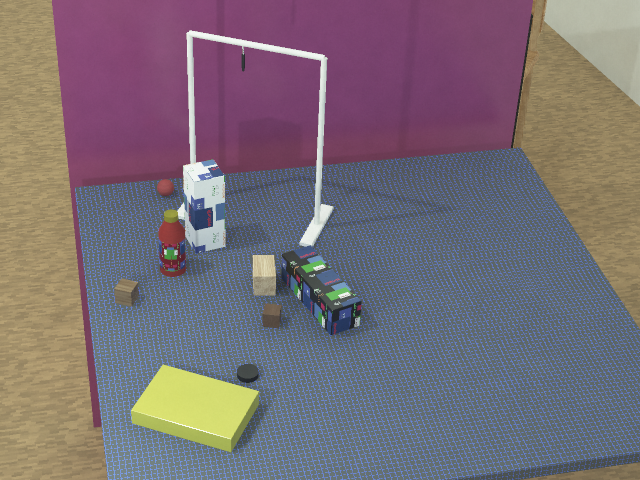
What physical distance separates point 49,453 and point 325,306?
1.27 metres

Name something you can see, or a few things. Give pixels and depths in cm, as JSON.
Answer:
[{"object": "box", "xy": [195, 408], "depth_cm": 228.5}, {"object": "cube", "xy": [272, 315], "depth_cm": 251.2}]

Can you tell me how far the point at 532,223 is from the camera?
9.403ft

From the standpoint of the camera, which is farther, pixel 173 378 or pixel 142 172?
pixel 142 172

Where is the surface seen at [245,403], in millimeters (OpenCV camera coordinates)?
(-139, 304, 2300)

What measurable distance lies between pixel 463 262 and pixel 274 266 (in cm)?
43.2

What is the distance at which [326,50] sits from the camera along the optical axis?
9.661 feet

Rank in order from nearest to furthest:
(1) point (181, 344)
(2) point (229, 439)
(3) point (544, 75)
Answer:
1. (2) point (229, 439)
2. (1) point (181, 344)
3. (3) point (544, 75)

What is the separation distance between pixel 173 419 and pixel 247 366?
0.711 feet

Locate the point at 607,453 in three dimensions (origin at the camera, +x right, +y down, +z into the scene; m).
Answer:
(0.530, 0.393, 2.280)

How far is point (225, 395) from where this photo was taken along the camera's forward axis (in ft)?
7.60

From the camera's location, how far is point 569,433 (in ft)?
7.60

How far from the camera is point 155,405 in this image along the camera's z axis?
228.7 cm

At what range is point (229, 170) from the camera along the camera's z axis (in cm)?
308.5

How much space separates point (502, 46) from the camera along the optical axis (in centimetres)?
304.6

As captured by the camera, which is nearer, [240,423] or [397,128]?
[240,423]

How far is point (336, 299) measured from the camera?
250.7cm

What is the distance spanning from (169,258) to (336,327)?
395 mm
